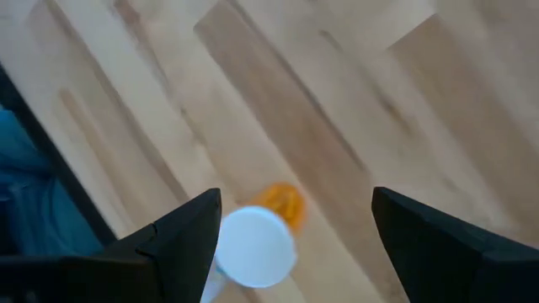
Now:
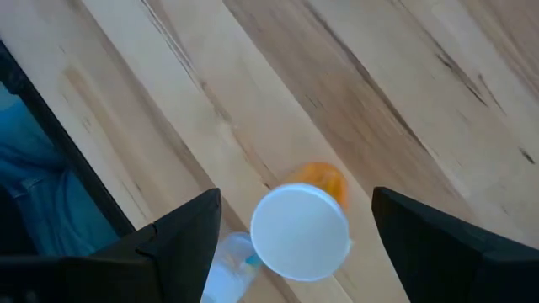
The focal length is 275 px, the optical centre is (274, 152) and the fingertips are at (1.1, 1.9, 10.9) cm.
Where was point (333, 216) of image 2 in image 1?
[281, 235]
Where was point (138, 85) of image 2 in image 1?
[125, 109]
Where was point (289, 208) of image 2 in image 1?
[246, 227]
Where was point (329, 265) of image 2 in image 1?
[278, 274]
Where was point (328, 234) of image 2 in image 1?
[277, 249]
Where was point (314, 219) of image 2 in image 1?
[266, 237]
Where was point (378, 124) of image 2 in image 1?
[330, 151]
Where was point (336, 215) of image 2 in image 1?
[283, 234]
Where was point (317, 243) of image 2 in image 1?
[269, 256]
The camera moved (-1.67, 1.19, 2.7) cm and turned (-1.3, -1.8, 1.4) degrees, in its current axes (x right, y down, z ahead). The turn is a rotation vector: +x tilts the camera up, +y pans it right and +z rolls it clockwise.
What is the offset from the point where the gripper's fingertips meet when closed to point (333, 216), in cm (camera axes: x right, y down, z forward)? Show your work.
In image 1: (281, 235)
Lens distortion: small
Without the rotation = (281, 235) rotated by (1.3, 1.8, -1.4) degrees = (292, 228)
Disparity in x = 292 - 333 = -41 px
Pixels from centre = 292 - 274 = 18 px
Depth = (focal length × move right - pixels from centre × move ahead) / disparity = (275 × (-1.67) - 18 × 2.7) / (-41) = (-459.25 - 48.6) / (-41) = -507.85 / (-41) = 12.4 cm
Right of the camera = (x - centre x) × depth / focal length = (333 - 274) × 12.4 / 275 = 2.7 cm
Down from the camera = (y - centre y) × depth / focal length = (216 - 152) × 12.4 / 275 = 2.9 cm
From the fingertips = (right, down, depth) - fingertips = (2.7, 2.9, 12.4) - (1.1, 1.9, 10.9) = (1.6, 1.0, 1.5) cm
Is that point where the fingertips would close? maybe
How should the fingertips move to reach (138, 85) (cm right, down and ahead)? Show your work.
In image 1: (125, 109)
Lens distortion: small
Without the rotation = (125, 109) rotated by (1.3, 1.8, -1.4) degrees = (134, 107)
Disparity in y = 107 - 85 = 22 px
Pixels from centre = 107 - 152 = -45 px
Depth = (focal length × move down - pixels from centre × move ahead) / disparity = (275 × 1.19 - (-45) × 2.7) / 22 = (327.25 - (-121.5)) / 22 = 448.75 / 22 = 20.4 cm
Right of the camera = (x - centre x) × depth / focal length = (138 - 274) × 20.4 / 275 = -10.1 cm
Down from the camera = (y - centre y) × depth / focal length = (85 - 152) × 20.4 / 275 = -5.0 cm
From the fingertips = (right, down, depth) - fingertips = (-10.1, -5.0, 20.4) - (1.1, 1.9, 10.9) = (-11.2, -6.9, 9.5) cm
Is that point where the fingertips would close? no
